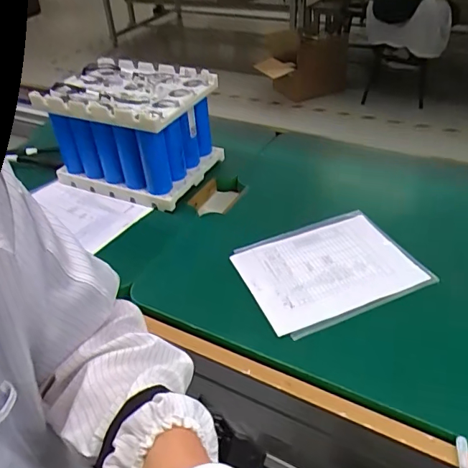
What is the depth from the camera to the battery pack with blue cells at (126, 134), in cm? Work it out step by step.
Edge pixels: (29, 93), (210, 93)
True size across the line of sight ≈ 29.4 cm
Size in pixels = 210 − 29 = 181 px
Focal length ≈ 460 px
Distance = focal length × true size ÷ size in pixels = 460 × 29.4 ÷ 181 = 74.7 cm
